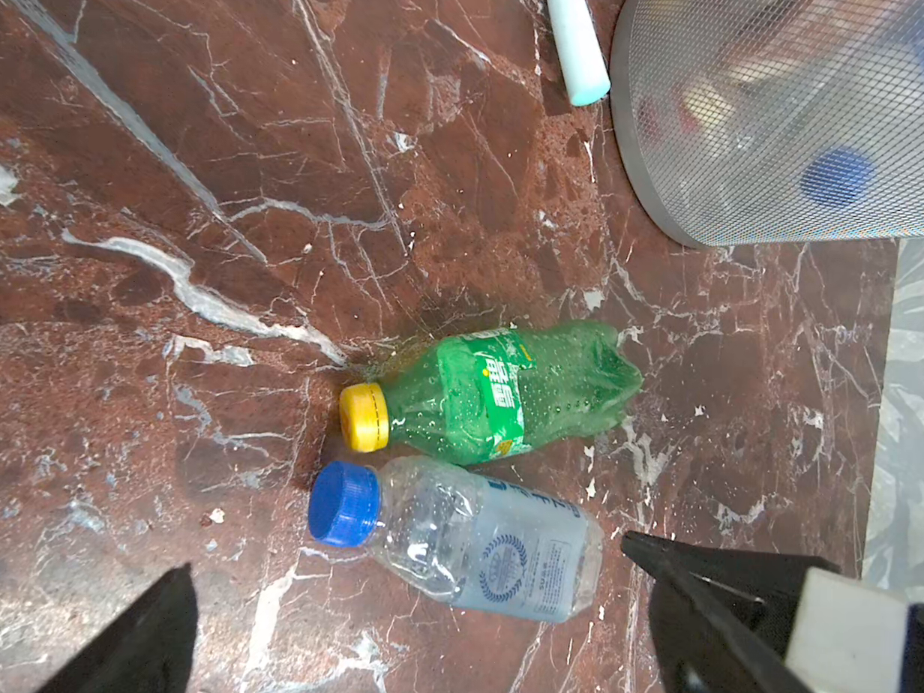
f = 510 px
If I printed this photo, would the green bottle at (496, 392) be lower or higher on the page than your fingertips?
higher
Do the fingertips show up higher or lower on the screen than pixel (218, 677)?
higher
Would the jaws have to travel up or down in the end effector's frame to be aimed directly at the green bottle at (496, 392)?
down
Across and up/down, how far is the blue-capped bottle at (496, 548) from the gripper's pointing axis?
right 0.037 m / down 0.108 m
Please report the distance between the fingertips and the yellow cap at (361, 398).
0.141 m
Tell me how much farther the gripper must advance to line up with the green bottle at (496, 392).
0.136 m
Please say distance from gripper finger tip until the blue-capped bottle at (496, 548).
0.152 m
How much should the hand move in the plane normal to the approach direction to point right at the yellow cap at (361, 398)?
left 0.025 m / down 0.050 m
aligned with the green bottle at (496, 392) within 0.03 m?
no
